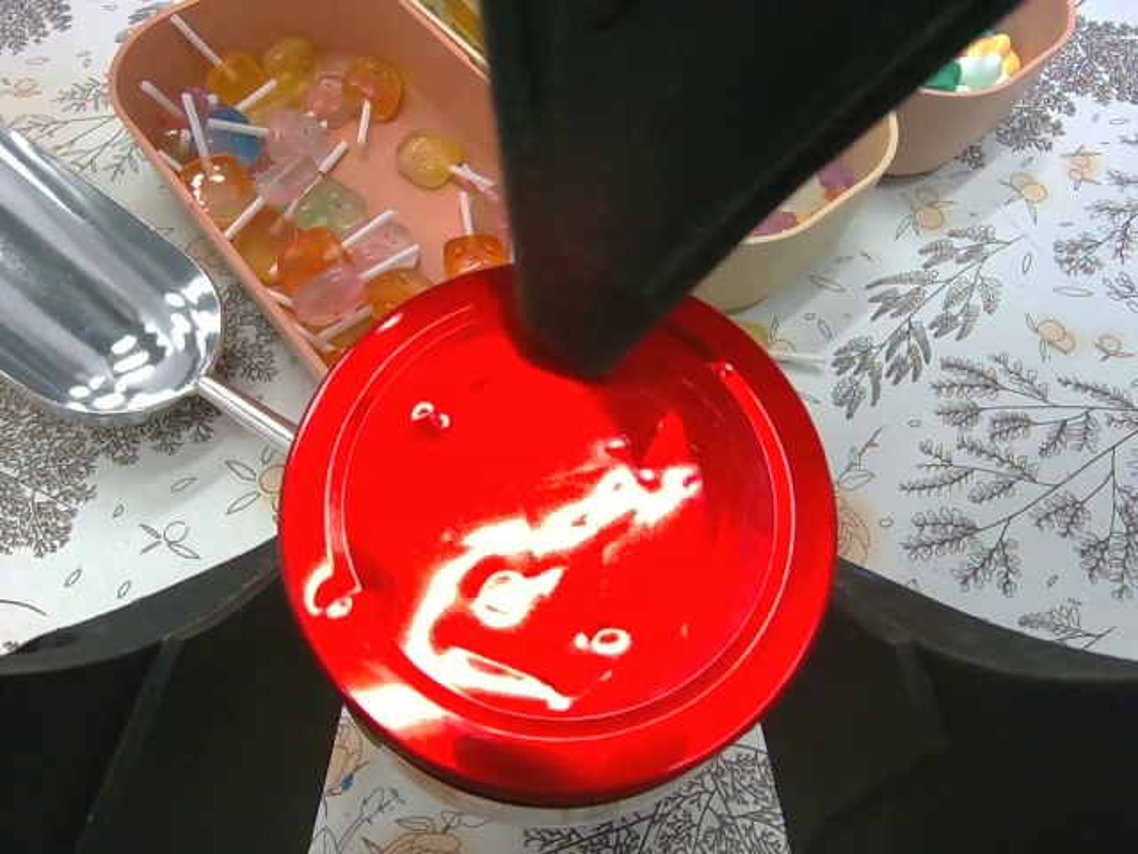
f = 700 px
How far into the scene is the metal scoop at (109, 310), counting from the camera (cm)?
The metal scoop at (109, 310) sits about 20.8cm away.
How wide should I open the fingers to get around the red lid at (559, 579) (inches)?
That'd be about 2.4in.
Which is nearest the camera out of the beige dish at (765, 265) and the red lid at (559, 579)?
Should be the red lid.
